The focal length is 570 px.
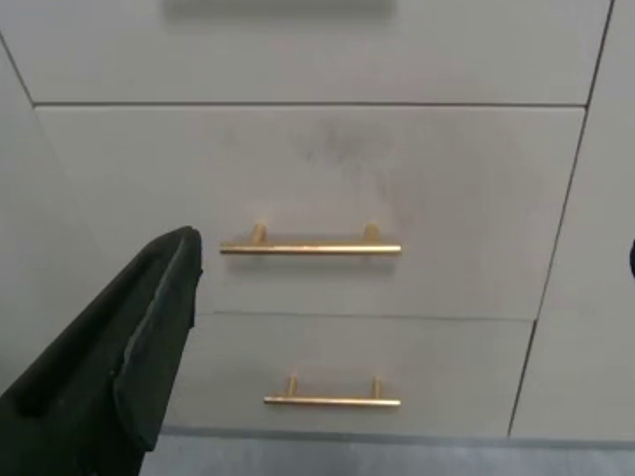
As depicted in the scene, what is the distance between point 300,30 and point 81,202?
0.760 ft

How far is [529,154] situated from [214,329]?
336mm

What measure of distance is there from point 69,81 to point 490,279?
346 millimetres

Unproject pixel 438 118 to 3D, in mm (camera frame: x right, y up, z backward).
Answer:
(81, 80, -382)

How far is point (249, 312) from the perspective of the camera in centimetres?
54.2

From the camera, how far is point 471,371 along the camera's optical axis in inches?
22.37

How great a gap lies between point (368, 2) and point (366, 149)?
10.1 cm

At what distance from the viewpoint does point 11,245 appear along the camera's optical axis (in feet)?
1.722

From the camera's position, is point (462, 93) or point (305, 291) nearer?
point (462, 93)

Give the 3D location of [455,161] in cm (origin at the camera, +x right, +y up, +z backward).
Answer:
(9.9, 5.4, -40.3)

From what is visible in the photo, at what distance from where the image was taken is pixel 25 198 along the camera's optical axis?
48.3cm

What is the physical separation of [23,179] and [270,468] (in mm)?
494

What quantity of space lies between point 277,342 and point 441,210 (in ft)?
0.739

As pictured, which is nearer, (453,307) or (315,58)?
(315,58)

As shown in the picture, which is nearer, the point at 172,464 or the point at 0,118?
the point at 0,118

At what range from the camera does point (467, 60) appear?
35.3cm

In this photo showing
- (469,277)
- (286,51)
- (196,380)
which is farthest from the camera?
(196,380)

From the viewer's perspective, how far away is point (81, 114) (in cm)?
41.8

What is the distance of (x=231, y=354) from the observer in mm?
591

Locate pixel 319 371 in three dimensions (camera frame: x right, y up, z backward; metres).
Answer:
(0.003, -0.139, -0.595)

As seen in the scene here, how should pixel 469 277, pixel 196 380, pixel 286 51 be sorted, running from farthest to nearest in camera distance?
pixel 196 380 > pixel 469 277 > pixel 286 51

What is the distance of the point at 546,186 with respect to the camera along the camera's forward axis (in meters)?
0.407

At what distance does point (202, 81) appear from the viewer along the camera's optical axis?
0.388 m
